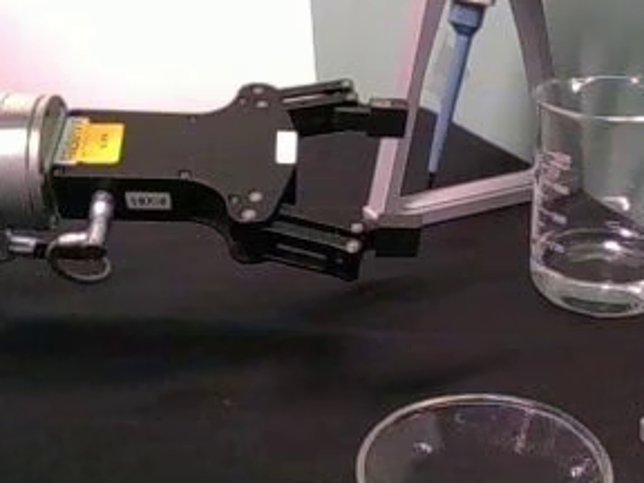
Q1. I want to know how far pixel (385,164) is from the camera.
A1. 0.576m

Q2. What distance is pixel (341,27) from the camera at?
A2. 1.005m

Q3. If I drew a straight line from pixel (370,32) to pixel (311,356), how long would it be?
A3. 0.558m

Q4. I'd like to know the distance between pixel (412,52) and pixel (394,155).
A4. 0.067m

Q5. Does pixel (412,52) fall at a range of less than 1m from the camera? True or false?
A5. true

